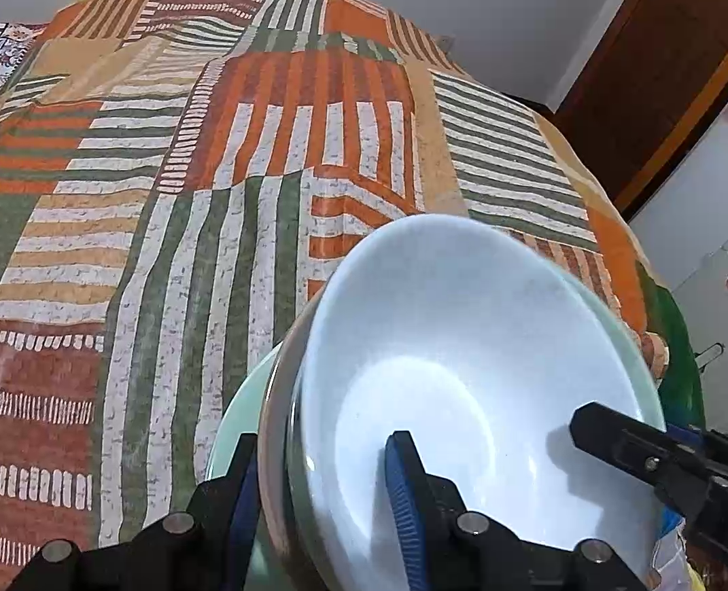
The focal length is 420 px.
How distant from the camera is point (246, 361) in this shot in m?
0.18

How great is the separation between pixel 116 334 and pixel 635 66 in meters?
2.24

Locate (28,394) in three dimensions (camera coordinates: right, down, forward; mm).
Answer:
(-159, 43, 147)

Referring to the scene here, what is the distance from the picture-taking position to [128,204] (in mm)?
222

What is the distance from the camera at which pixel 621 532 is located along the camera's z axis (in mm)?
116

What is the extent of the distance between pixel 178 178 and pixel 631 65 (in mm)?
2167

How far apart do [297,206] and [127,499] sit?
16.8 centimetres

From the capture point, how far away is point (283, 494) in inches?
3.34

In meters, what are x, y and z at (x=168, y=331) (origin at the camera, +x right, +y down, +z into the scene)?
(-0.092, 0.016, 0.182)

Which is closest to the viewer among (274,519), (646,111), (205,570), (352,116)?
(205,570)

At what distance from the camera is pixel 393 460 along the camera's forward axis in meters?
0.10

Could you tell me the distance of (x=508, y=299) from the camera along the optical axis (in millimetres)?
147

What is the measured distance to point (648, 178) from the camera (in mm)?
1074

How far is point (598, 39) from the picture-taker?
1.62 meters

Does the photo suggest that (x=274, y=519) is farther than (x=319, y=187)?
No

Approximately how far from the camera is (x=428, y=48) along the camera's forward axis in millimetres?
629

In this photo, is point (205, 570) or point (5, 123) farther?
point (5, 123)

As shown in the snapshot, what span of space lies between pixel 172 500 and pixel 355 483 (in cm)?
8.9

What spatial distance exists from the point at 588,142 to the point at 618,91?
340mm

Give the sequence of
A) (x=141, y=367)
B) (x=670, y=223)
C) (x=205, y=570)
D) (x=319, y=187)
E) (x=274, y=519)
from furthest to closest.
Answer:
(x=670, y=223) → (x=319, y=187) → (x=141, y=367) → (x=274, y=519) → (x=205, y=570)

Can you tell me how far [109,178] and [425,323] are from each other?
22.5 centimetres

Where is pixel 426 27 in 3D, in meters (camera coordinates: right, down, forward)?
(0.285, -1.141, 1.497)

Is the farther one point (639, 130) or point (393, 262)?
point (639, 130)
